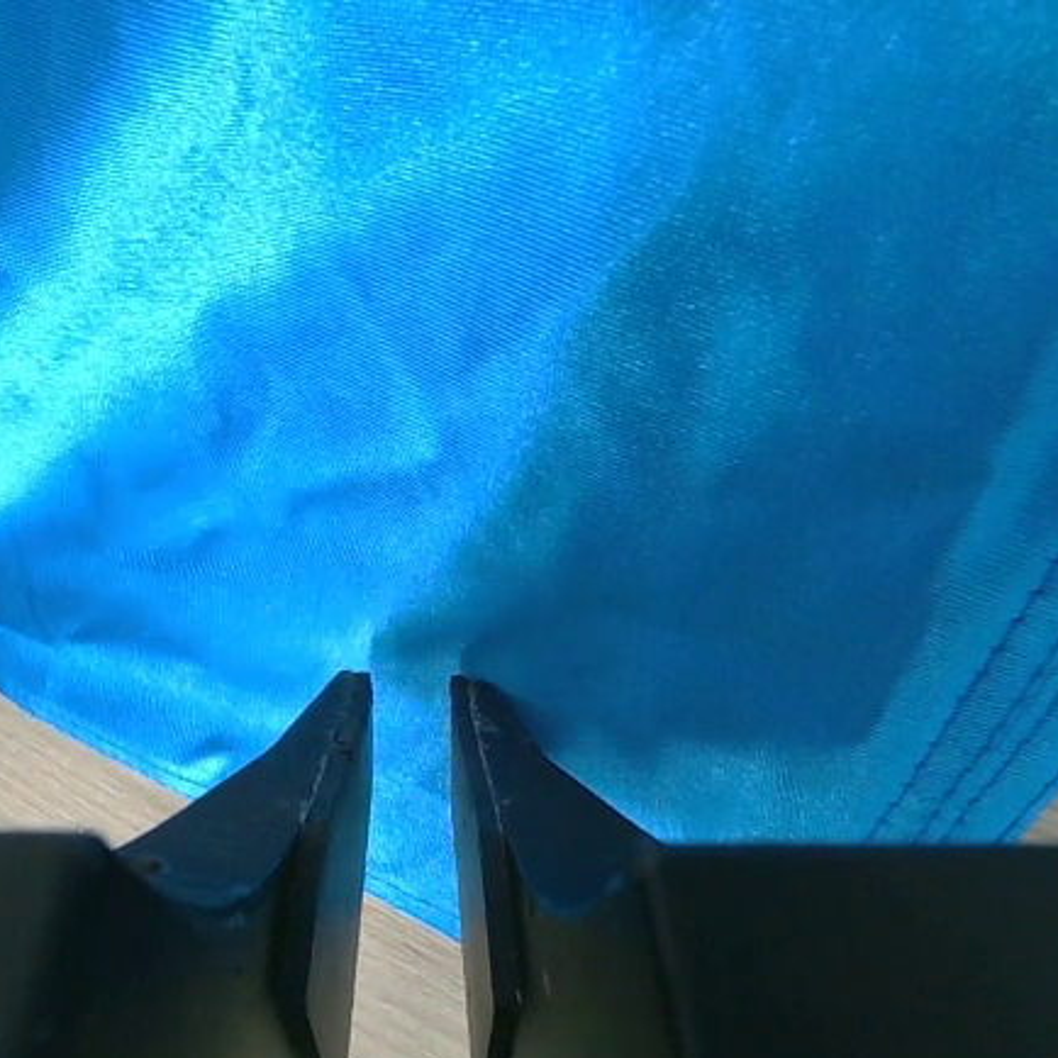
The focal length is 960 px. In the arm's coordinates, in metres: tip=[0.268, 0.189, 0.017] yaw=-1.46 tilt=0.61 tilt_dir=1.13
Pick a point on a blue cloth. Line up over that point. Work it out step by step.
Blue cloth: pixel (705, 371)
Spot straight below the gripper: (419, 686)
Offset right in the image ≈ 0.037 m
Offset up in the image ≈ 0.059 m
Image right, in the arm's axes = (cos(yaw), sin(yaw)) = (cos(-1.46), sin(-1.46)) = (0.111, -0.994)
Image up, in the arm's axes = (-sin(yaw), cos(yaw)) = (0.994, 0.111)
Move = offset right * image right + offset up * image up = 0.037 * (0.111, -0.994) + 0.059 * (0.994, 0.111) = (0.063, -0.030) m
New position = tip + move = (0.268, 0.189) + (0.063, -0.030) = (0.331, 0.159) m
Length of the move = sqrt(0.063^2 + (-0.030)^2) = 0.070 m
Lined up already (within 0.02 m)? 0.070 >= 0.02, so no
